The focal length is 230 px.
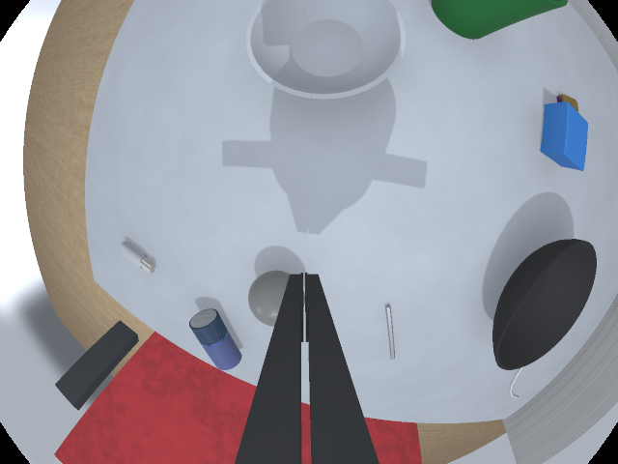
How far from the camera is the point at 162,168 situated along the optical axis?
0.164 m

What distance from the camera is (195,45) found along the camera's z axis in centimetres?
12.4

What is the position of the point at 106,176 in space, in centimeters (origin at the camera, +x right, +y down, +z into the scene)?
(-22.9, -6.3, 17.7)

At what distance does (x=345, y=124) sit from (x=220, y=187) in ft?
0.335

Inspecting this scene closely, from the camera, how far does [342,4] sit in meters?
0.093

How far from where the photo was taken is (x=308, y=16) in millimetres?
104

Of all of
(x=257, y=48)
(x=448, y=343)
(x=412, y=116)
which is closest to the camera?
(x=257, y=48)

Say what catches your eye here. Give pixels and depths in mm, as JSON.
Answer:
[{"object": "bowl", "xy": [325, 45], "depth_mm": 114}, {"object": "battery", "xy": [215, 338], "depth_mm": 185}, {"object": "plug", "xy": [137, 256], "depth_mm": 189}, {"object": "ball", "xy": [268, 296], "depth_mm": 143}]

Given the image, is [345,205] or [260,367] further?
[260,367]

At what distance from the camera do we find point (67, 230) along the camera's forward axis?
1.292 meters

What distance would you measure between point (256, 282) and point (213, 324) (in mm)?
78

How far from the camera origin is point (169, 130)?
151 mm

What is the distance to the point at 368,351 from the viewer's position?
0.649 feet

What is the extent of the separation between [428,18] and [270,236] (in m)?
0.211

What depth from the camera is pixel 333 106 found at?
0.132 m

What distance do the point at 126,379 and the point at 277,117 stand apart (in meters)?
0.675

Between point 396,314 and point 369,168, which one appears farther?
point 396,314

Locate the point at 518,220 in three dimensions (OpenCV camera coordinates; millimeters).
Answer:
(178, -9, 133)
